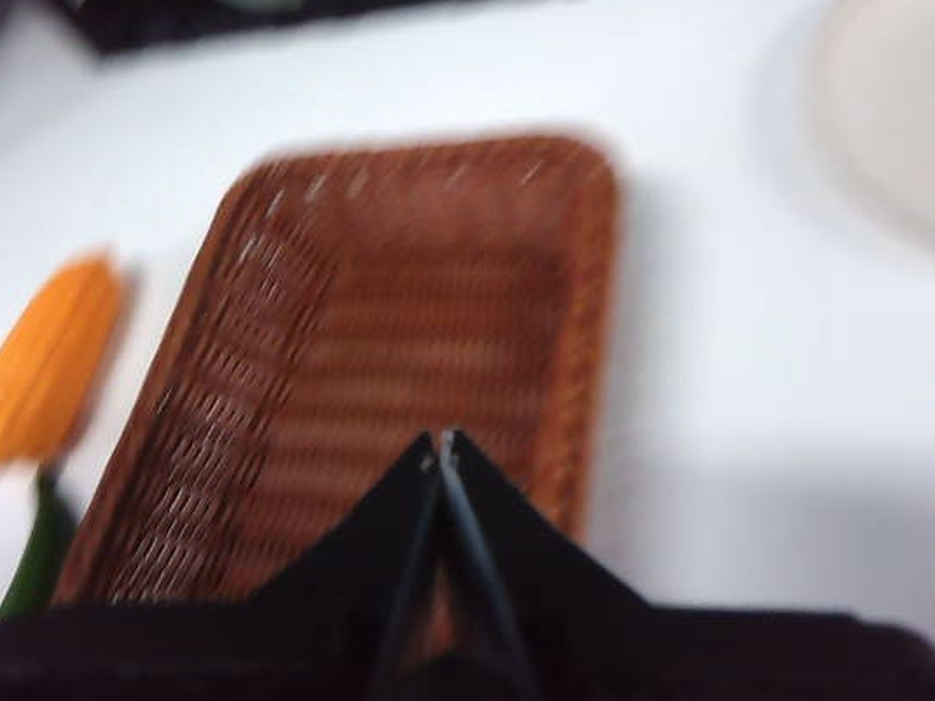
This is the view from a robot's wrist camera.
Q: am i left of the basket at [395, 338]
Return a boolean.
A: False
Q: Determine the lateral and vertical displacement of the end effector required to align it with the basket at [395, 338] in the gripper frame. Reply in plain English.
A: To line the gripper up with the basket at [395, 338] in its own frame, it should move 0.022 m left and 0.083 m down.
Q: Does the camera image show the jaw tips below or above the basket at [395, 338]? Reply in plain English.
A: In the camera image, the jaw tips are below the basket at [395, 338].
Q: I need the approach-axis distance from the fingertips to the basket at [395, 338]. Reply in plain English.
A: Depth-wise, along the approach, the basket at [395, 338] lies in front of the fingers by 0.234 m.
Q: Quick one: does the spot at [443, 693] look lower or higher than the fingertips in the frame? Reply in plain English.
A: The spot at [443, 693] is lower in the frame.
